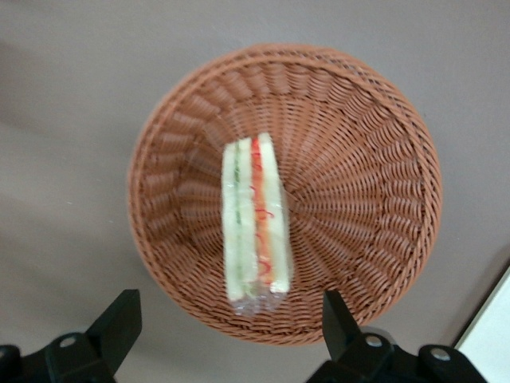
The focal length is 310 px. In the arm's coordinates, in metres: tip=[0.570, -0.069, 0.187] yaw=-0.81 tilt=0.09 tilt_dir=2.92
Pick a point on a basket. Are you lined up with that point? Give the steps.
Basket: pixel (356, 157)
Spot straight below the gripper: (249, 239)
Gap right in the picture ≈ 0.102 m
Gap up in the picture ≈ 0.056 m
Picture right, in the arm's axes = (cos(yaw), sin(yaw)) = (cos(-0.81), sin(-0.81)) = (0.689, -0.724)
Picture up, in the arm's axes = (-sin(yaw), cos(yaw)) = (0.724, 0.689)
Move = gap right × picture right + gap up × picture up = 0.102 × (0.689, -0.724) + 0.056 × (0.724, 0.689) = (0.111, -0.035) m
New position = tip + move = (0.570, -0.069) + (0.111, -0.035) = (0.681, -0.104) m
Length of the move = √(0.111² + (-0.035)²) = 0.116 m
Lined up (within 0.02 m)? 0.116 ≥ 0.02, so no
